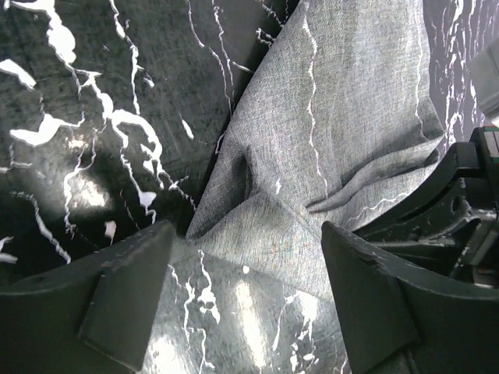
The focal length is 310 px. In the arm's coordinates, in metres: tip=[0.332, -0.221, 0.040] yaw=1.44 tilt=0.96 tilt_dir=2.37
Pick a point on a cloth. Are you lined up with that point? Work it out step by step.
Cloth: pixel (333, 135)
Going straight down, the gripper lands at: (230, 223)
Gap right in the image ≈ 0.108 m
Gap up in the image ≈ 0.048 m
Image right, in the arm's axes = (cos(yaw), sin(yaw)) = (cos(1.44), sin(1.44)) = (0.130, 0.991)
Image up, in the arm's axes = (-sin(yaw), cos(yaw)) = (-0.991, 0.130)
Move = gap right · image right + gap up · image up = 0.108 · (0.130, 0.991) + 0.048 · (-0.991, 0.130) = (-0.034, 0.113) m
New position = tip + move = (0.332, -0.221) + (-0.034, 0.113) = (0.298, -0.108) m
Length of the move = √((-0.034)² + 0.113²) = 0.118 m
Lined up (within 0.02 m)? 0.118 ≥ 0.02, so no
